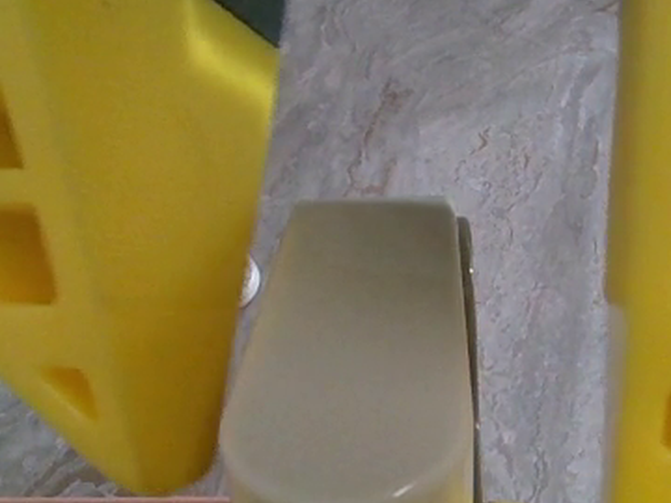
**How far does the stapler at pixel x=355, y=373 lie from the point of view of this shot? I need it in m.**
Roughly 0.066 m from the viewpoint.

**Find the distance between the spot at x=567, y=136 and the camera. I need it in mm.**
307 mm.

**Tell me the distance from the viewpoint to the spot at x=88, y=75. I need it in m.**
0.065 m from the camera.

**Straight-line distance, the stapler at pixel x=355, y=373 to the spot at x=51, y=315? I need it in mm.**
Straight line: 29 mm.

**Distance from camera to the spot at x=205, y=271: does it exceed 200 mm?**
no

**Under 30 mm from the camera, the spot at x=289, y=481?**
no

